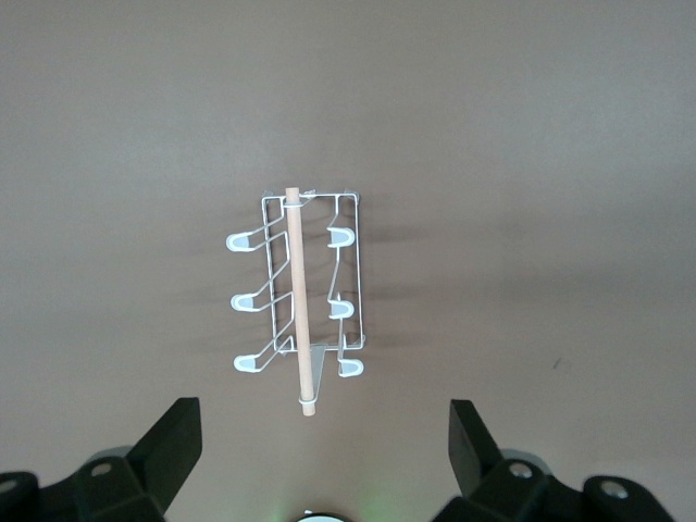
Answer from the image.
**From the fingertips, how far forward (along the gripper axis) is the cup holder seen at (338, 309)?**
To be level with the cup holder, the gripper must still advance 0.295 m.

